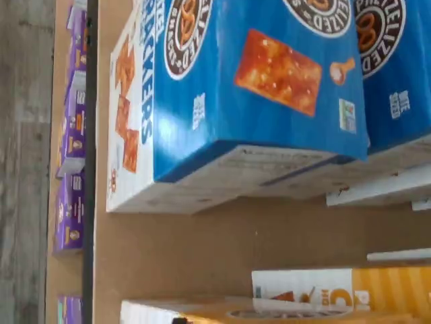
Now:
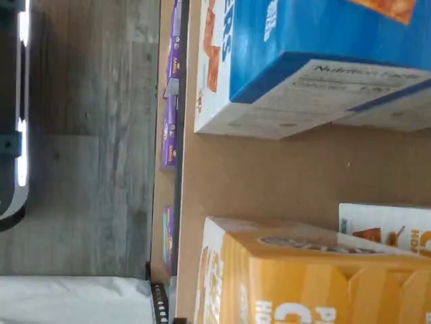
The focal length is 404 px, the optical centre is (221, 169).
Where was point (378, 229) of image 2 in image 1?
[291, 292]
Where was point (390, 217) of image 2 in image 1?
[301, 279]
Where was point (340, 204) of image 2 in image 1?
[253, 272]
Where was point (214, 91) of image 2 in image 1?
[133, 171]
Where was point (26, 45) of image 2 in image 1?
out of view
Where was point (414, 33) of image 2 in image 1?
[317, 123]
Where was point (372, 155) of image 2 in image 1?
[275, 223]
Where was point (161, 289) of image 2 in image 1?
out of view
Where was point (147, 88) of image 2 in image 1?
[38, 168]
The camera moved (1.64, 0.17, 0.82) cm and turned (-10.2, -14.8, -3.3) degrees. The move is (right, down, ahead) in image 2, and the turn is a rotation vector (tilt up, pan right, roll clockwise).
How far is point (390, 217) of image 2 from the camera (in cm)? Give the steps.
Match in image 1: (301, 279)
Lens distortion: small
Without the rotation = (301, 279) rotated by (10.2, 14.8, 3.3) degrees = (408, 218)
Shift in x = 408 - 390 = 18 px
Pixels from centre = 408 - 221 = 187 px
Depth = (focal length × move right - pixels from centre × move ahead) / shift = (404 × 1.64 - 187 × 0.82) / 18 = (662.56 - 153.34) / 18 = 509.22 / 18 = 28.3 cm
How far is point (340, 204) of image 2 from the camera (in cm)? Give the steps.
Match in image 1: (253, 272)
Lens distortion: small
Without the rotation = (253, 272) rotated by (10.2, 14.8, 3.3) degrees = (356, 206)
Shift in x = 356 - 340 = 16 px
Pixels from centre = 356 - 221 = 135 px
Depth = (focal length × move right - pixels from centre × move ahead) / shift = (404 × 1.64 - 135 × 0.82) / 16 = (662.56 - 110.7) / 16 = 551.86 / 16 = 34.5 cm
